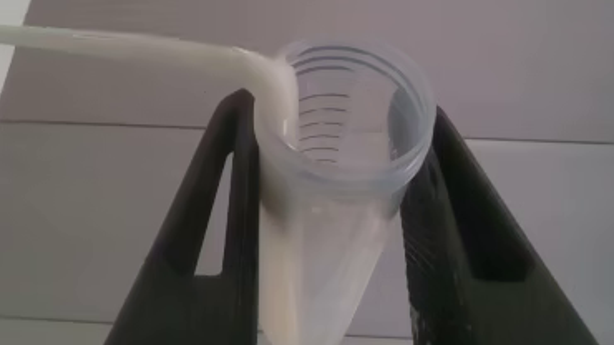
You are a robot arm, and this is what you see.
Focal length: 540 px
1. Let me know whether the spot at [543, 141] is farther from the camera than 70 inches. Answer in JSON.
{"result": false}
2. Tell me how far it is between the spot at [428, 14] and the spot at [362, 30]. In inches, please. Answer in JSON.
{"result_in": 6}
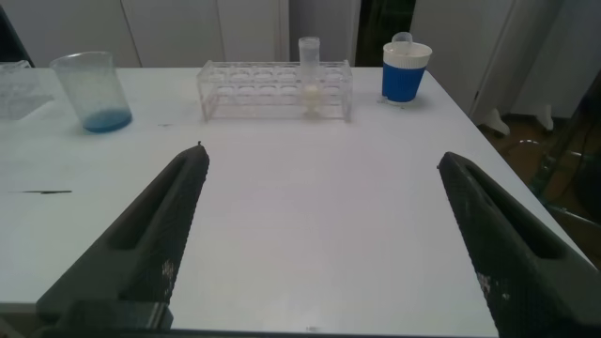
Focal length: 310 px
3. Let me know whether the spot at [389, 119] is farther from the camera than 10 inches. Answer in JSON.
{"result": true}
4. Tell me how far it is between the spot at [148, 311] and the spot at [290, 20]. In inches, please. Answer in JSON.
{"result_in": 53}
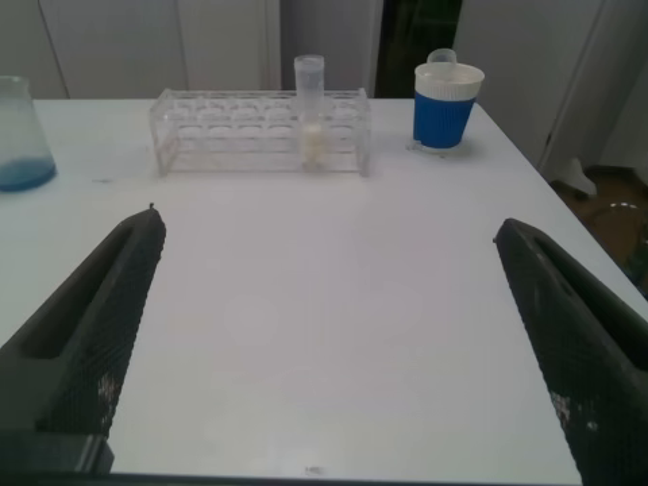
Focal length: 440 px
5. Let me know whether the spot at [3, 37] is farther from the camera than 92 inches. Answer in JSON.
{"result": false}
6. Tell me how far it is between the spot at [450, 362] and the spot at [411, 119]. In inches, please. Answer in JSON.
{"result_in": 17}
